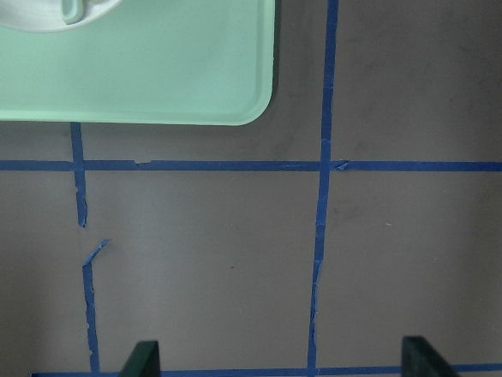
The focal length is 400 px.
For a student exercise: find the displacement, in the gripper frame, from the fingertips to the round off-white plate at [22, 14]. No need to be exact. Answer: Left by 0.22 m, then up by 0.21 m, then forward by 0.21 m.
